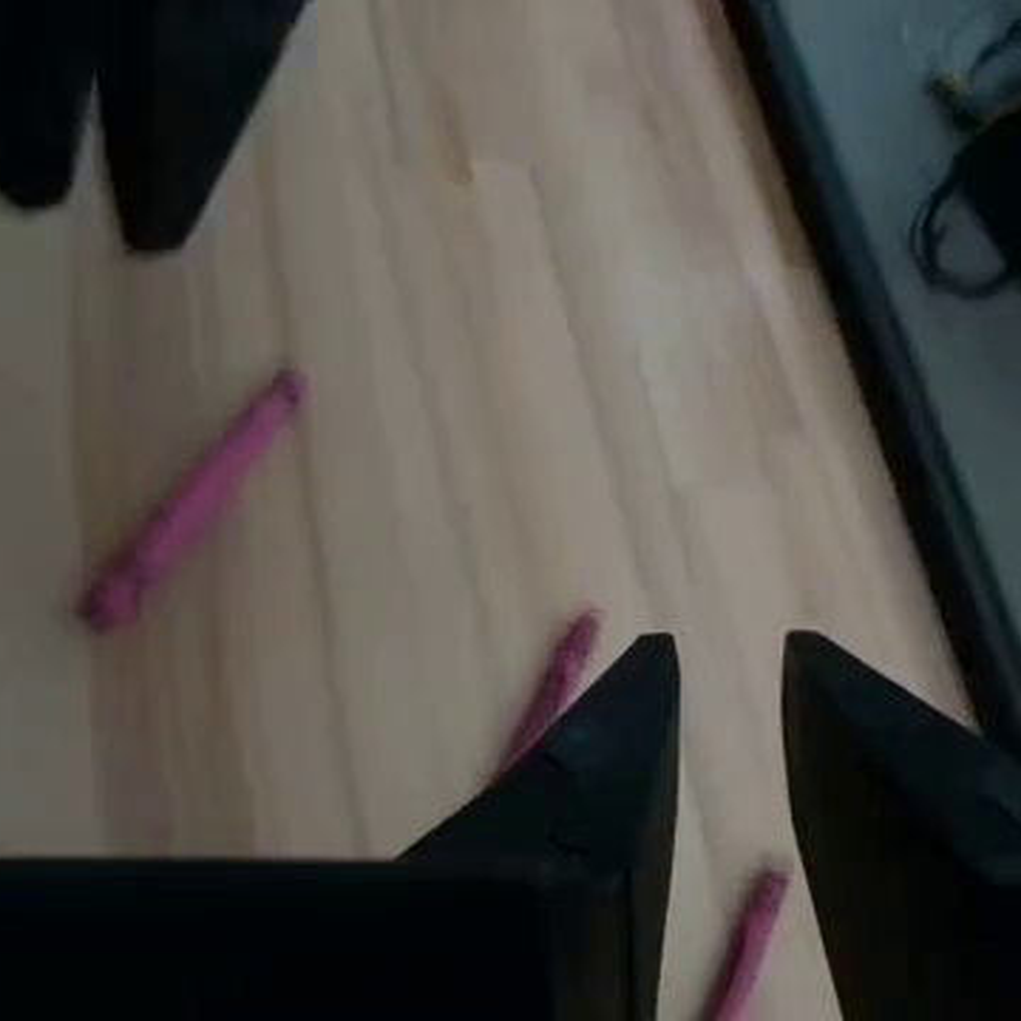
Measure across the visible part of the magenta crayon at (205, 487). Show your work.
Actual span ≈ 7.8 cm
Edge pixels: (92, 626), (297, 376)
Apparent span = √((297 − 92)² + (626 − 376)²) = 323 px
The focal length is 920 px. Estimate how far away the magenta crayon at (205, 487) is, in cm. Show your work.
Distance from the camera = focal length × actual span / apparent span = 920 × 7.8 / 323 = 22.2 cm
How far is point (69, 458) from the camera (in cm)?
20.3
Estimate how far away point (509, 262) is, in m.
0.298
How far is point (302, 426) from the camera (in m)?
0.237
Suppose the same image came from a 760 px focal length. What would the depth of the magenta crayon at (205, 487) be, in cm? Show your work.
Distance from the camera = focal length × actual span / apparent span = 760 × 7.8 / 323 = 18.4 cm
